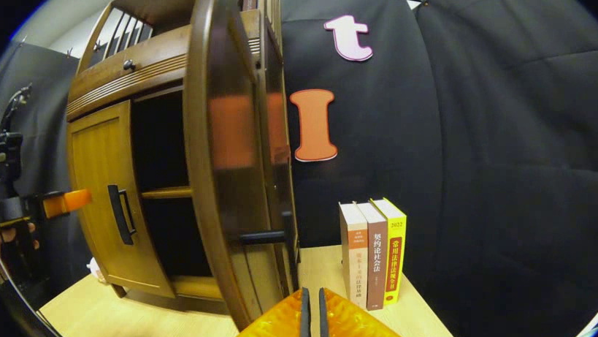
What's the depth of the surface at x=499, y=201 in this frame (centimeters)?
64.4 centimeters
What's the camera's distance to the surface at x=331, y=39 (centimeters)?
94.3 centimeters
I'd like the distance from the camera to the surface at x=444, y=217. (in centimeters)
97.3 centimeters
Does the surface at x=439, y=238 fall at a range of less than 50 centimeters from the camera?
no
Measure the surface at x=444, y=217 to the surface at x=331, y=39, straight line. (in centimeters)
111.9 centimeters
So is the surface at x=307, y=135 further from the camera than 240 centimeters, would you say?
no
